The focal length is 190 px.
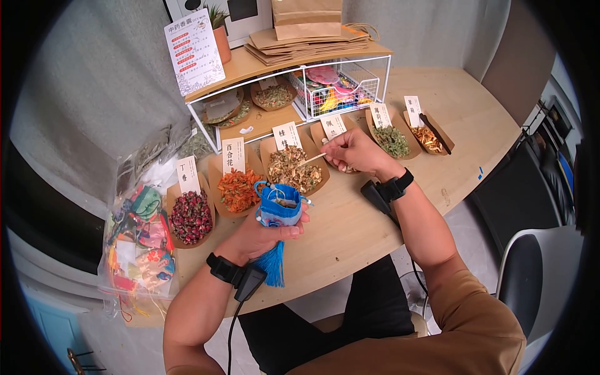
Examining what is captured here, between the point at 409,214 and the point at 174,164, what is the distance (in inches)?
22.39

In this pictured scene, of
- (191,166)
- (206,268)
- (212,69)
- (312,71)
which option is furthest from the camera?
(312,71)

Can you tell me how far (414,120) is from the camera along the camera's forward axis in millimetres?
464

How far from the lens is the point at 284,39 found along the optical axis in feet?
1.109

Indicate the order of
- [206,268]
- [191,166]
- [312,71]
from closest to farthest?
1. [206,268]
2. [191,166]
3. [312,71]

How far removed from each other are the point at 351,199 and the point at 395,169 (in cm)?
12.3

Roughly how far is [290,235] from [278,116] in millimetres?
324

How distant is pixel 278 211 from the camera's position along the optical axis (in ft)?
0.891

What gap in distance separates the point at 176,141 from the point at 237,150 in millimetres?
189

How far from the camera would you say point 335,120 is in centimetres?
45.4

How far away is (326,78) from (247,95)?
24.7cm

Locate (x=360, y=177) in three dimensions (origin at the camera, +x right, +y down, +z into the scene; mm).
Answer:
(139, -19, 402)

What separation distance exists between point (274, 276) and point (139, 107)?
597 mm

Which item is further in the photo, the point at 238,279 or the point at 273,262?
the point at 273,262

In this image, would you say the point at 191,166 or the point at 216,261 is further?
the point at 191,166

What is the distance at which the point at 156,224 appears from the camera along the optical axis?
358mm

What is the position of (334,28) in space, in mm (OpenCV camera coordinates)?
(86, -366, 325)

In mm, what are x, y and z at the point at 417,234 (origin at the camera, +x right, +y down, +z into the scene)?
(213, 85, 283)

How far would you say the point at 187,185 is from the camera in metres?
0.399

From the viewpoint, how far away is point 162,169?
0.435 metres

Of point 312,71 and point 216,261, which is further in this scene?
point 312,71

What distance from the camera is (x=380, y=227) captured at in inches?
13.78

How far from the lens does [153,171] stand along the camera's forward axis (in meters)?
0.437
